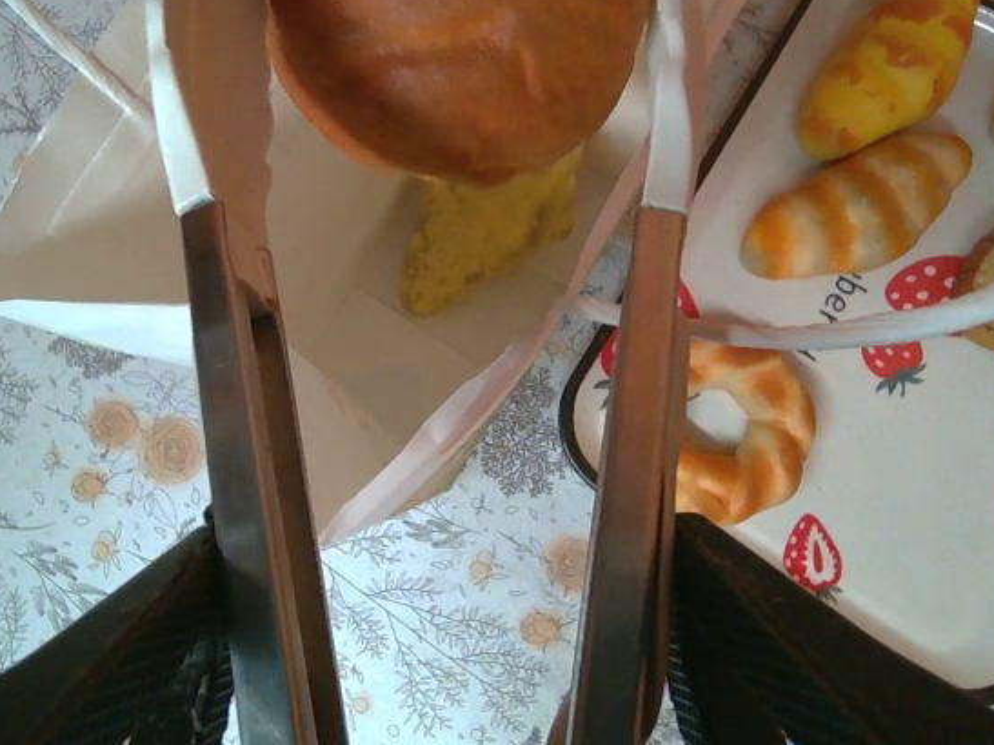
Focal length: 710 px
[request] To slide the round brown bun at (458, 13) horizontally in the image until it touches the bread at (854, 217), which way does the round brown bun at (458, 13) move, left or right?
[reply] right
[request] Scanning this image left to right, as in English, would you reach the bread at (854, 217) before or after the centre?
[reply] after
